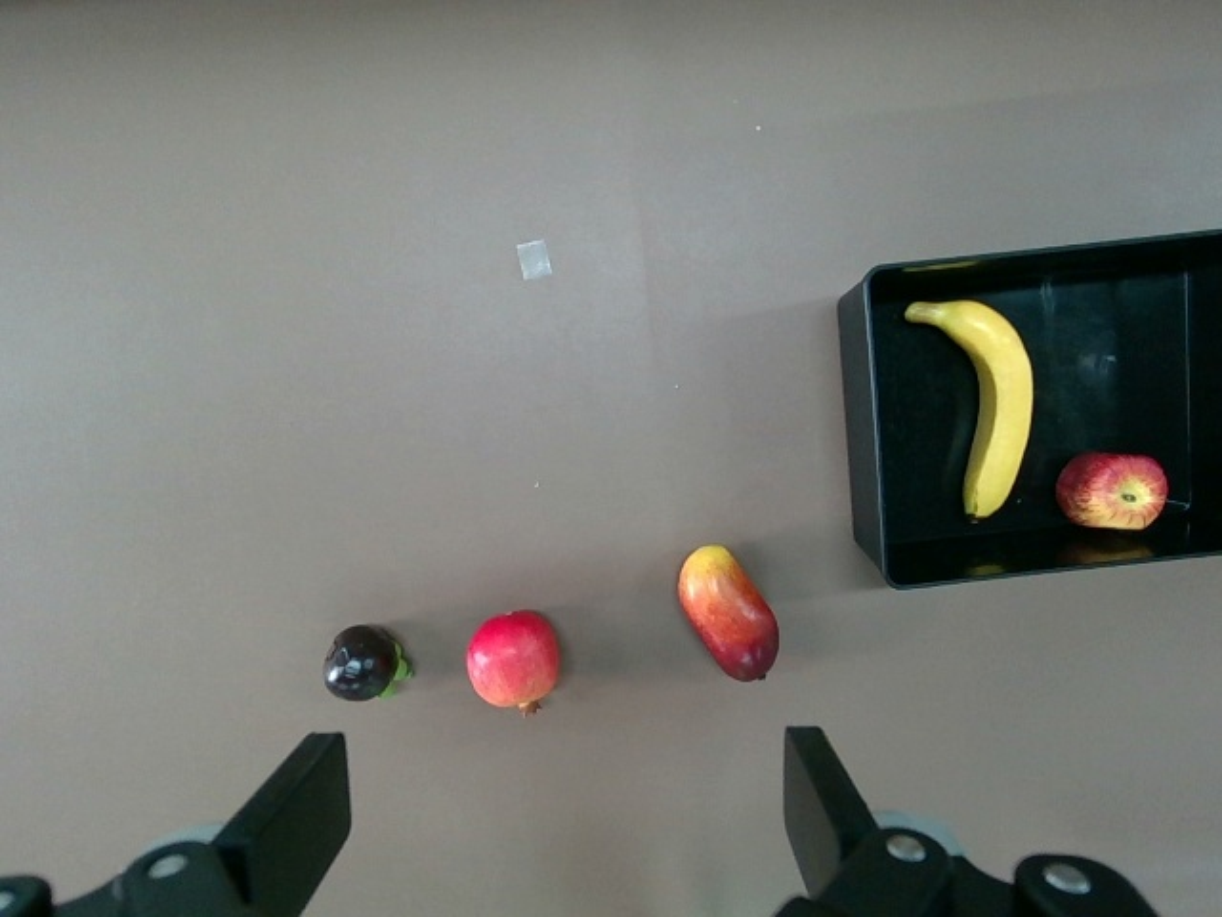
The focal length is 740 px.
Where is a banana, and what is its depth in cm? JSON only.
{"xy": [993, 392], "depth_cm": 60.8}
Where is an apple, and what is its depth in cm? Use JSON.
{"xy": [1112, 490], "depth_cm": 58.2}
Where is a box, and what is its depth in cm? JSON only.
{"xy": [860, 440], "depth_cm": 59.9}
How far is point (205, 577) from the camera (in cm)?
65.5
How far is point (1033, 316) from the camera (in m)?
0.630
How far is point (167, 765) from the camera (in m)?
0.676
